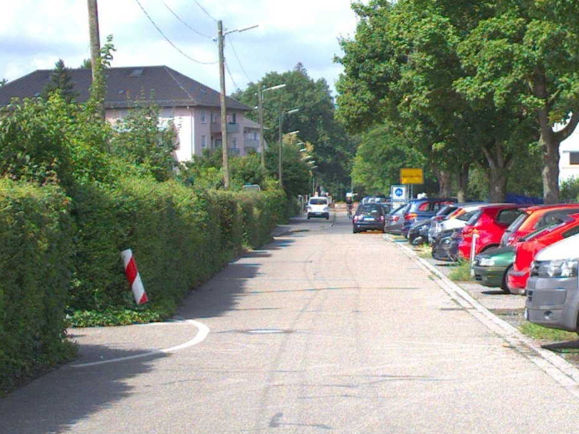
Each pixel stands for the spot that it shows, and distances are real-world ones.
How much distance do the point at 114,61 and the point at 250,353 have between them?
13.7 m

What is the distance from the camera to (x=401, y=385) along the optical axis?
18.4 metres

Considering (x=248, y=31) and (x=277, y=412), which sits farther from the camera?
(x=248, y=31)

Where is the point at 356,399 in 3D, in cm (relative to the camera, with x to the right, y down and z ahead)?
(53, 144, 1715)

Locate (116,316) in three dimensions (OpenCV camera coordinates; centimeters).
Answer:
(-222, 126, 2777)

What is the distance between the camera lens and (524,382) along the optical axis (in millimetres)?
18657

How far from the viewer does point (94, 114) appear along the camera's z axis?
30.6 meters

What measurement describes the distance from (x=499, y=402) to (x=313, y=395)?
157 centimetres

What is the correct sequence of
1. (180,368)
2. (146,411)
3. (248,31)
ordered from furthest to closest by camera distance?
(248,31), (180,368), (146,411)

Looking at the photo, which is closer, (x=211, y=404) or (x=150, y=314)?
(x=211, y=404)

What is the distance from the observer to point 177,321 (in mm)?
28175

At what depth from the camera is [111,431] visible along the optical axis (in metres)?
14.5

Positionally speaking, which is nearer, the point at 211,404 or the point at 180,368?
the point at 211,404

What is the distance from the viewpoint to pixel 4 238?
652 inches

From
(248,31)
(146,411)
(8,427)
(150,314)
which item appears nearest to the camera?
(8,427)

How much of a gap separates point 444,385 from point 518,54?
2181cm

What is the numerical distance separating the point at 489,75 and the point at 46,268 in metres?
22.1

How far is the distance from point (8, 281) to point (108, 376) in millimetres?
2841

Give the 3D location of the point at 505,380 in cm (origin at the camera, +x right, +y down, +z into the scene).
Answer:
(189, 142, 1882)

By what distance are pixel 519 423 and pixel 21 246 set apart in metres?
4.67

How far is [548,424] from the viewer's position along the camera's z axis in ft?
49.7

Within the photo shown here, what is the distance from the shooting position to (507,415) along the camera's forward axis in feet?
52.0

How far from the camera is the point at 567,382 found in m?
18.6
